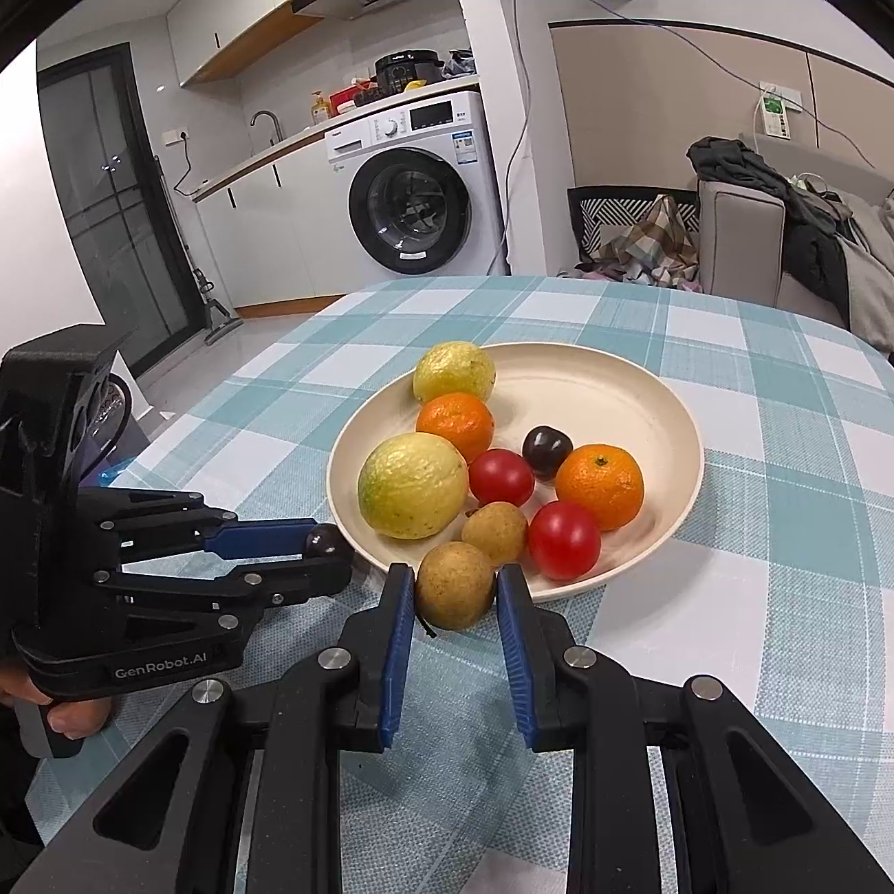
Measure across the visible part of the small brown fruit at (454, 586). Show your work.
Real size ≈ 2.6 cm
Opposite edges: (452, 630), (457, 541)
Apparent size = √((457 - 452)² + (630 - 541)²) = 89 px
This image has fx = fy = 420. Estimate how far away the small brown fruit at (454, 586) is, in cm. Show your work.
Depth = focal length × real size / apparent size = 420 × 2.6 / 89 = 12.3 cm
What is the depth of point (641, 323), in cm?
34.7
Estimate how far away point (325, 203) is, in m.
1.46
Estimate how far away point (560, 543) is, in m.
0.16
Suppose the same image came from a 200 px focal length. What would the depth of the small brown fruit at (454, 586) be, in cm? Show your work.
Depth = focal length × real size / apparent size = 200 × 2.6 / 89 = 5.8 cm
